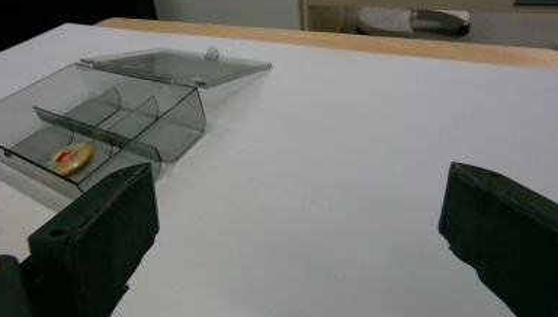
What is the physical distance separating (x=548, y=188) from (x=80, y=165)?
0.35m

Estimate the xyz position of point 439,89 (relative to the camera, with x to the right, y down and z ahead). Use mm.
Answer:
(154, -66, 306)

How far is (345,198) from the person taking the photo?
218mm

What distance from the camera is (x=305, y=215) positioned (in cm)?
21.1

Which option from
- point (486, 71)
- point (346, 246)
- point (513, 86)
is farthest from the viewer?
point (486, 71)

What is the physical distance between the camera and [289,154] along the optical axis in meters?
0.26

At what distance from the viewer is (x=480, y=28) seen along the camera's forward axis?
1850 mm

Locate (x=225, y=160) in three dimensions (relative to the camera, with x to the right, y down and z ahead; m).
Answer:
(-0.044, 0.002, 0.259)

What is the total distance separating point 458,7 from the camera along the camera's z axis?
4.057 ft

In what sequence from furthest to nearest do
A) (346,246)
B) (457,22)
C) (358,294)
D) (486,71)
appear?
1. (457,22)
2. (486,71)
3. (346,246)
4. (358,294)

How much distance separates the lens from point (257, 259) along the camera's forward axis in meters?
0.19

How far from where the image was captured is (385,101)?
0.30 metres

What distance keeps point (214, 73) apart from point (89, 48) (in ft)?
0.89

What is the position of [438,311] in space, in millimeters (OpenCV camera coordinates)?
(79, 77, 160)

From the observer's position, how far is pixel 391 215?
0.20 metres

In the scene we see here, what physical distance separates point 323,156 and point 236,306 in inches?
5.08

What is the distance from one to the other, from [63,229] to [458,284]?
0.600 ft

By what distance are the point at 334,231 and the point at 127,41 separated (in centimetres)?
46.6

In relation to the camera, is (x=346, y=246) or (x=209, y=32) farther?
(x=209, y=32)

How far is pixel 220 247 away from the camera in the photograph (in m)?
0.20

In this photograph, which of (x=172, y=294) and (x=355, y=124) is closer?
(x=172, y=294)

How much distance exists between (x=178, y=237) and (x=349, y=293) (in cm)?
11.3

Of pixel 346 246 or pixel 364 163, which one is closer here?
pixel 346 246
